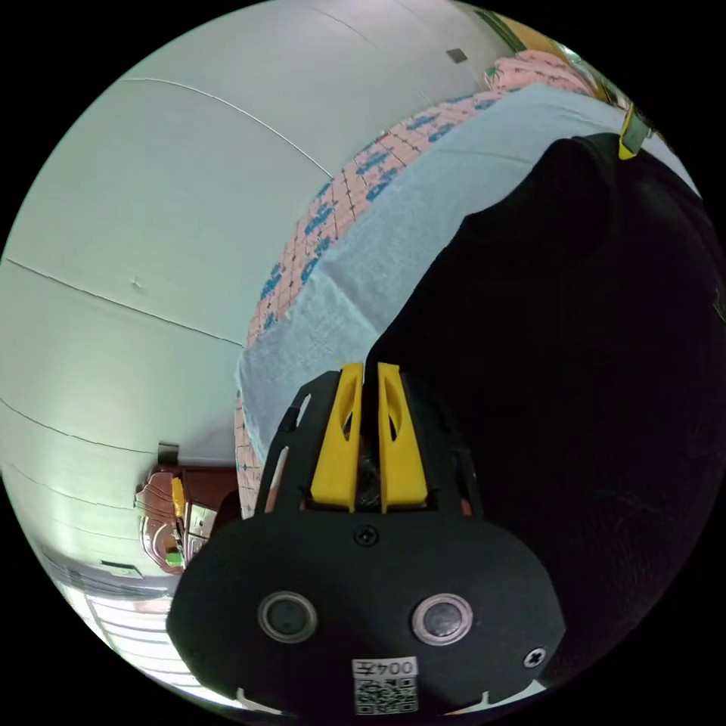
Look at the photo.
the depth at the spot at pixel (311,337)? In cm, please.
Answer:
34.4 centimetres
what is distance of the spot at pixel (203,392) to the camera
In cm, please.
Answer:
74.4 centimetres
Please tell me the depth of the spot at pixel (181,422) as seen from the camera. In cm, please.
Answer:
74.7 centimetres
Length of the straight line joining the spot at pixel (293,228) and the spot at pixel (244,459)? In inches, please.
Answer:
27.8 inches
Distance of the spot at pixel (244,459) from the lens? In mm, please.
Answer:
415 millimetres
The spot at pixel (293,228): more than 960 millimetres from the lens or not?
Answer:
nope
